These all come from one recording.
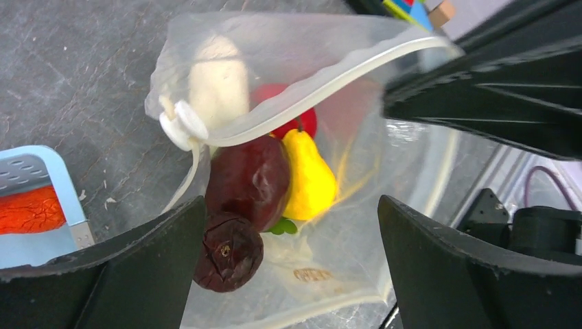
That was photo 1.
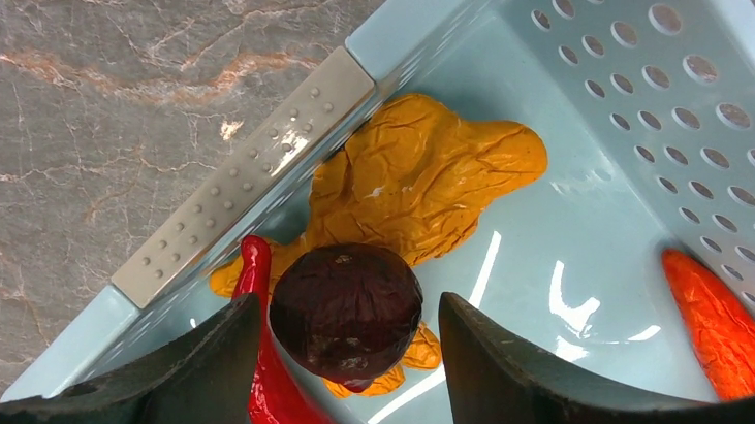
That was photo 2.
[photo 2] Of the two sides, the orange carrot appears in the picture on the right.
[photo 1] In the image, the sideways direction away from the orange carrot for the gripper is right.
